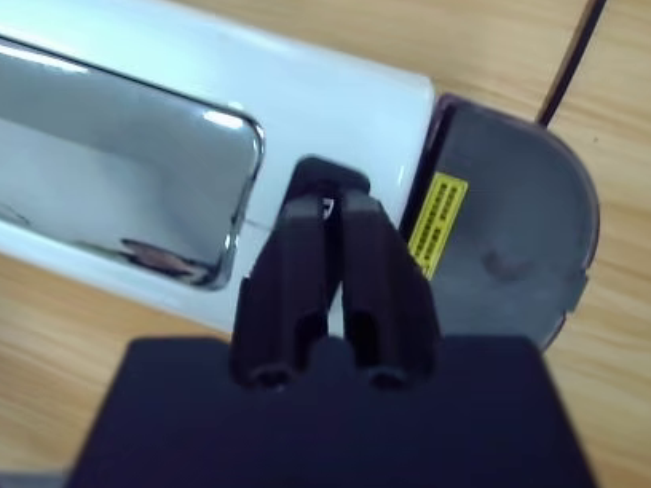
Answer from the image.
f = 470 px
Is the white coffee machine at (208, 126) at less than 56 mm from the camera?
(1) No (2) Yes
(1)
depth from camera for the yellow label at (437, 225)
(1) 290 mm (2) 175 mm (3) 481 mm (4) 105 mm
(2)
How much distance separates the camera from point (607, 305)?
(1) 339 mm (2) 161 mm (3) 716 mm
(1)
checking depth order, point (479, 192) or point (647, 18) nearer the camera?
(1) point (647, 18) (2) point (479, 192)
(2)
